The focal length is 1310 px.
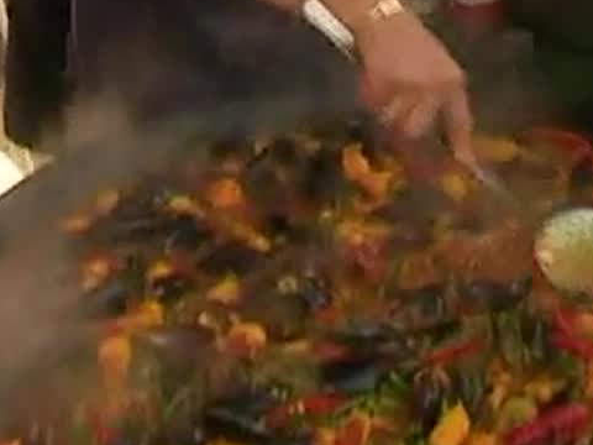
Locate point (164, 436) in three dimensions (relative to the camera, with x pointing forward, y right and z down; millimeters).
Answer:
(1145, -112, 183)

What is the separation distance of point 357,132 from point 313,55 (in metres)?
0.14

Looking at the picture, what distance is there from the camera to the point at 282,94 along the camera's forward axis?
160 centimetres

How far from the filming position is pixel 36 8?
7.14ft

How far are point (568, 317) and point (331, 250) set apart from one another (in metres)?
0.27

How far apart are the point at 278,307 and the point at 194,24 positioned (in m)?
0.48

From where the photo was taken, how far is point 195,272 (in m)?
1.35

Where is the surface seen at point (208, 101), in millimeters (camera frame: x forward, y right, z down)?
(1622, -109, -149)

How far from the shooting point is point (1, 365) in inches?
48.2

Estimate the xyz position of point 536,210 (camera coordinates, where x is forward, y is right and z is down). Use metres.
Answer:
(1.42, 0.26, -0.01)

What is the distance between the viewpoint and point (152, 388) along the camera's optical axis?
120 cm

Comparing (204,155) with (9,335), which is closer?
(9,335)

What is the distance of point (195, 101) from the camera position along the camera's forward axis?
162 cm

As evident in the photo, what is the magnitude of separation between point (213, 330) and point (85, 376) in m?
0.13

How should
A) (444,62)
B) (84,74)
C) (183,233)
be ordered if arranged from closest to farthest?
(444,62) < (183,233) < (84,74)

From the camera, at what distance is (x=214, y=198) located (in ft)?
4.79

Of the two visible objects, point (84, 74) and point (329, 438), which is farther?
point (84, 74)

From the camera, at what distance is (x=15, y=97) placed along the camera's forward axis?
2279 mm

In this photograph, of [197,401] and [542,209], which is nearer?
[197,401]

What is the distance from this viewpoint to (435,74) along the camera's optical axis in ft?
3.64

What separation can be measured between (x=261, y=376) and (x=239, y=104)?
1.54ft

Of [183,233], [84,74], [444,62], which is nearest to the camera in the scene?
[444,62]

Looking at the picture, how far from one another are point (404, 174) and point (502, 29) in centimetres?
50
